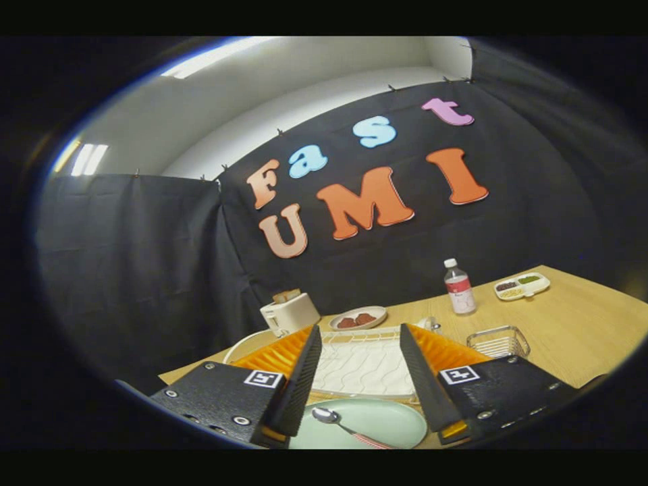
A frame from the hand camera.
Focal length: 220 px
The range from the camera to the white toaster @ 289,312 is 703mm.
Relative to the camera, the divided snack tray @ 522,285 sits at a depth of 422mm.
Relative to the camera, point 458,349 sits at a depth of 84mm.
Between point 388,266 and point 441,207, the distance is 309mm.
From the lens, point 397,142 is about 726mm away.
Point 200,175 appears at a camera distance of 1453mm.
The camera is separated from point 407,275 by 741mm.
